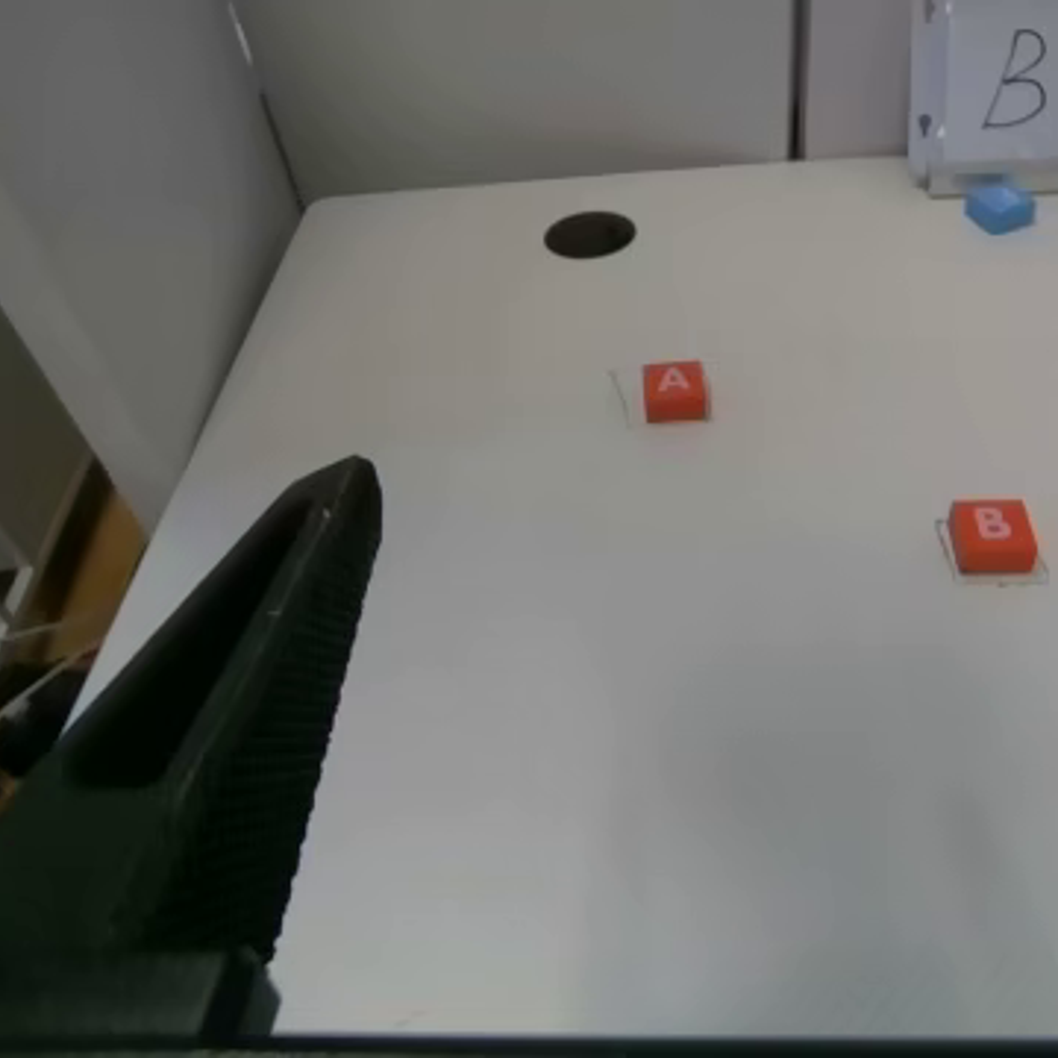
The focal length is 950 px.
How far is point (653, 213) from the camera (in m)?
0.620
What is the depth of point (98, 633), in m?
1.315
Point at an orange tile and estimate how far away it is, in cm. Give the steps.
Position in the image: (988, 527)
Edges: (950, 537), (1035, 537)
Size in pixels = 1035 - 950 = 85 px
Real size ≈ 3.4 cm
Distance = focal length * real size / size in pixels = 950 * 3.4 / 85 = 38.0 cm
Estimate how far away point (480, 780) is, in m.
0.341
